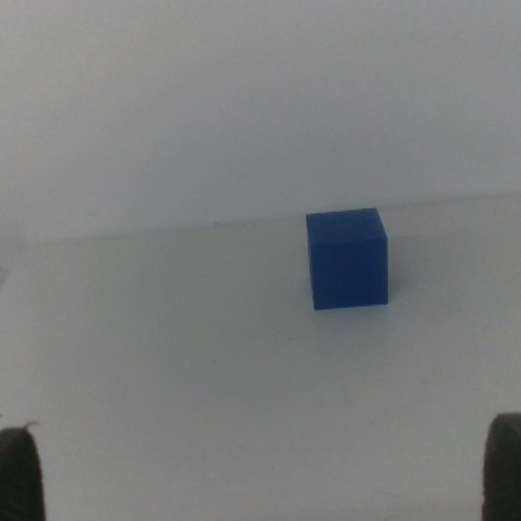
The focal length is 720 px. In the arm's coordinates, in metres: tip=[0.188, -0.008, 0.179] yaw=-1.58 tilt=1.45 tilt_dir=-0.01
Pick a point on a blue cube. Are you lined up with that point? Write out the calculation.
Blue cube: pixel (347, 241)
Going straight down, the gripper lands: below the image
Gap right in the image ≈ 0.060 m
Gap up in the image ≈ 0.346 m
Image right, in the arm's axes = (cos(yaw), sin(yaw)) = (cos(-1.58), sin(-1.58)) = (-0.009, -1.000)
Image up, in the arm's axes = (-sin(yaw), cos(yaw)) = (1.000, -0.009)
Move = gap right * image right + gap up * image up = 0.060 * (-0.009, -1.000) + 0.346 * (1.000, -0.009) = (0.345, -0.063) m
New position = tip + move = (0.188, -0.008) + (0.345, -0.063) = (0.533, -0.071) m
Distance to move = sqrt(0.345^2 + (-0.063)^2) = 0.351 m
Lined up (within 0.02 m)? 0.351 >= 0.02, so no
